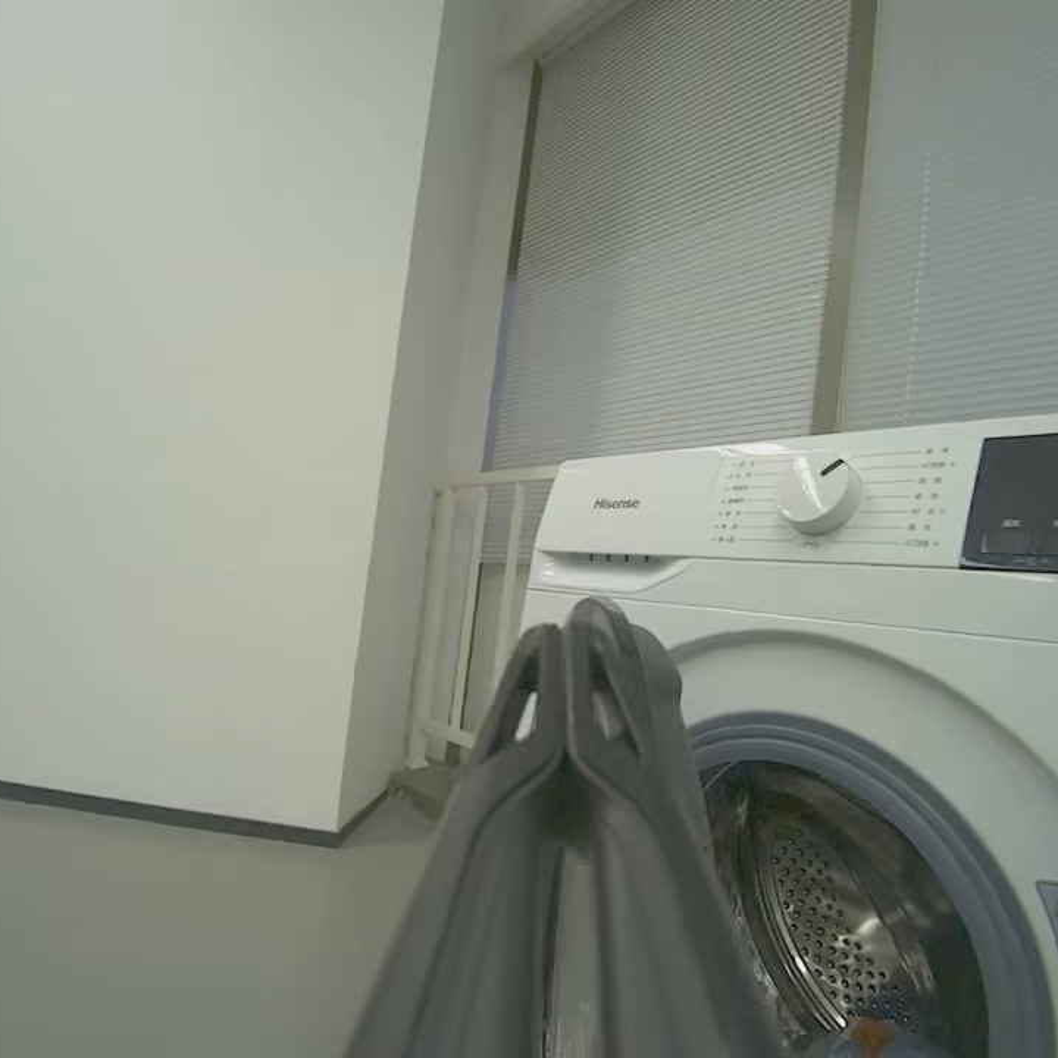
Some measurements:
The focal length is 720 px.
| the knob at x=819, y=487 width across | 2.1 inches |
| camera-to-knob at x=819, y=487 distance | 18.1 inches |
